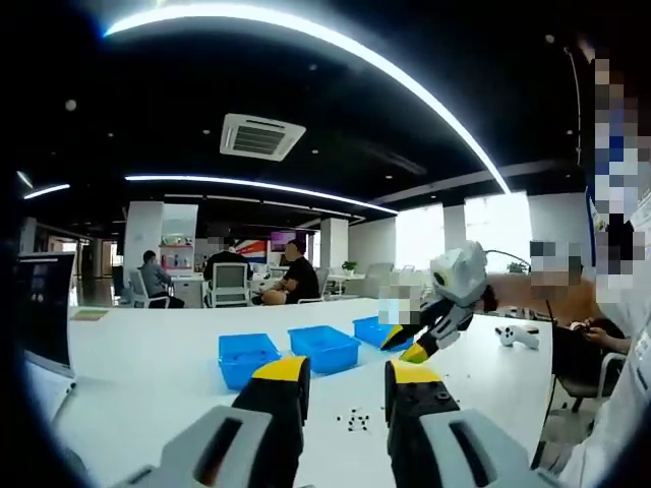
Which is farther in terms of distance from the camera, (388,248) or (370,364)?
(388,248)

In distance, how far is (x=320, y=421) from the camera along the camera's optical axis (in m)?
0.251

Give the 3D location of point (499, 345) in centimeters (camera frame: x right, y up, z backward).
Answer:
(46.1, -23.4, -46.8)

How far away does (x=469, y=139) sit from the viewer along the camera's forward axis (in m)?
1.991

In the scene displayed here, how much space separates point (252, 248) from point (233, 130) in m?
3.631

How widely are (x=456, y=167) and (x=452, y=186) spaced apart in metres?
0.599

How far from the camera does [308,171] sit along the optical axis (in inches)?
139.43

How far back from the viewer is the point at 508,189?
3.249 m

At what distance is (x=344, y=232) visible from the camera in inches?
231.08

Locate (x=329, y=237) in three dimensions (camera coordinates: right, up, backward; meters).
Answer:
(-0.328, 0.719, -5.603)

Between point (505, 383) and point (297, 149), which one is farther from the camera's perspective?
point (297, 149)

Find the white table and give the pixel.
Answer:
[142,356]

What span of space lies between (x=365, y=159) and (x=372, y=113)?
1.146m

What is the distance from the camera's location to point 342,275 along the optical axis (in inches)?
176.46

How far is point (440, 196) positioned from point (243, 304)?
4695mm

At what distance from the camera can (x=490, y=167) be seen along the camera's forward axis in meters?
2.553

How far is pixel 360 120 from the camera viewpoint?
2163 mm
